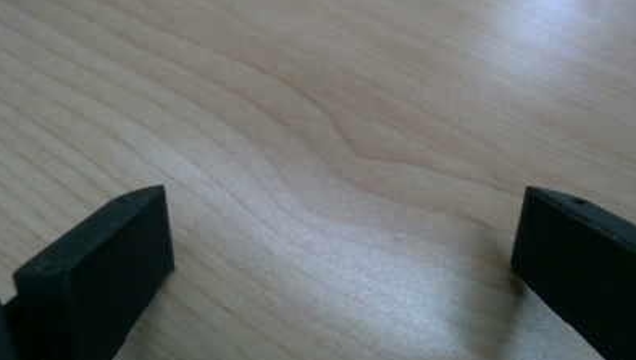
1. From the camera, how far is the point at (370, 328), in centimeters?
9.6
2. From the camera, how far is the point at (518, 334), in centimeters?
9.7
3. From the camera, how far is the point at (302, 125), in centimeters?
12.0
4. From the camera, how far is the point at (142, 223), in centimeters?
7.3
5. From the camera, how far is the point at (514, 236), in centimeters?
10.8
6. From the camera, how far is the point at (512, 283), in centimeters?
10.2
